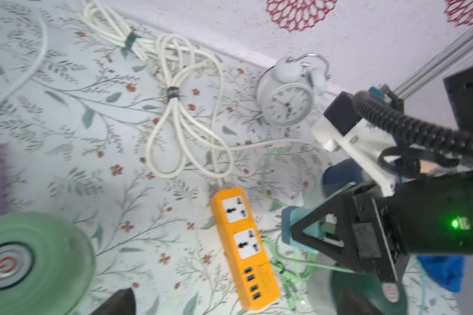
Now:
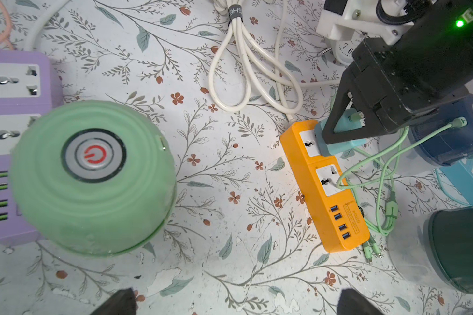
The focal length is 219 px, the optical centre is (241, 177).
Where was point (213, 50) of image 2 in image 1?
[155, 122]
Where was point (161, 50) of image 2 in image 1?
[105, 126]
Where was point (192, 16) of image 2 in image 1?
[137, 92]
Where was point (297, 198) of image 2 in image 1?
[224, 253]
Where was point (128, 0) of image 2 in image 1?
[76, 83]
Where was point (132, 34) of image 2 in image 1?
[78, 113]
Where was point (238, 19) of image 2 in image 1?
[175, 99]
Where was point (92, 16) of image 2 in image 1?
[40, 100]
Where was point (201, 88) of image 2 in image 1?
[141, 158]
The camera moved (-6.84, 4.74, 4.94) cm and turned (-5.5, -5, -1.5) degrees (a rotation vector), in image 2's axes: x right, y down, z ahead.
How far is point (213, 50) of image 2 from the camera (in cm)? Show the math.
In image 1: (155, 122)
Lens distortion: small, but non-square pixels can throw off triangulation
Depth ≈ 31.3 cm
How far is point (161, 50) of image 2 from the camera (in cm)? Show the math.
In image 1: (105, 126)
Lens distortion: small, but non-square pixels can throw off triangulation
Depth ≈ 28.5 cm
